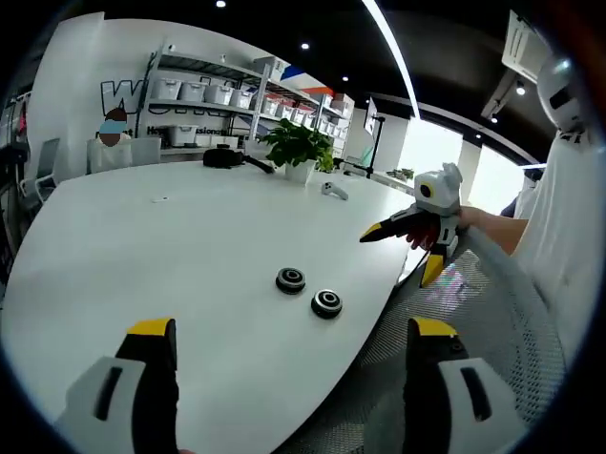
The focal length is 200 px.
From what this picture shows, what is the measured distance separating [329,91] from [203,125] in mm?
3329

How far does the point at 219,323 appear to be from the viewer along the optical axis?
0.204 m

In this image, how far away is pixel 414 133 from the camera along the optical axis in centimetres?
457.0

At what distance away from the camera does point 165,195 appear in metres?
0.506

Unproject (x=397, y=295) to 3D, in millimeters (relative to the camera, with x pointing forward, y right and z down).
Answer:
(343, 183, 131)

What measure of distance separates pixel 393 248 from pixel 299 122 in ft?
10.447

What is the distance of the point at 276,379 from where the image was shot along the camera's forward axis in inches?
6.28

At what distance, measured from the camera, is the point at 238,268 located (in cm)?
30.7

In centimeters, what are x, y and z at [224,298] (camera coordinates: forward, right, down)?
(24.4, -10.5, 9.5)

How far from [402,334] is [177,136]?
8.265 feet

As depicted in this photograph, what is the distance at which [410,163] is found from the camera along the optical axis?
4789 millimetres

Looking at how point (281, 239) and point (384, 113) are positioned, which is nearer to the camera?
point (281, 239)

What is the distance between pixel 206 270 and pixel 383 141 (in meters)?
5.961

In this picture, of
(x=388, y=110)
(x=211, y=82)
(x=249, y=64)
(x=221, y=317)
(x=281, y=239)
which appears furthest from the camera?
(x=388, y=110)

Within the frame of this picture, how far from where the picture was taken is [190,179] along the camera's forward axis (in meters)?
0.689

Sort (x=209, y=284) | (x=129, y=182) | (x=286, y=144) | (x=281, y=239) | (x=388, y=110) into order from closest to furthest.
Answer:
(x=209, y=284) → (x=281, y=239) → (x=129, y=182) → (x=286, y=144) → (x=388, y=110)

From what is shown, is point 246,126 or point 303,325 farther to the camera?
point 246,126

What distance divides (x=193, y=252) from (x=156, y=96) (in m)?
2.110

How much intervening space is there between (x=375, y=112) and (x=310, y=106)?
205.4 cm

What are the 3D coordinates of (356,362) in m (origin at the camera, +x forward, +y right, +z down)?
(0.205, 0.068, 0.171)

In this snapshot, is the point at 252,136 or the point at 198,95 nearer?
the point at 198,95

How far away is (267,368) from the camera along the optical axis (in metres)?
0.169

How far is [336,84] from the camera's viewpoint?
395.6 centimetres
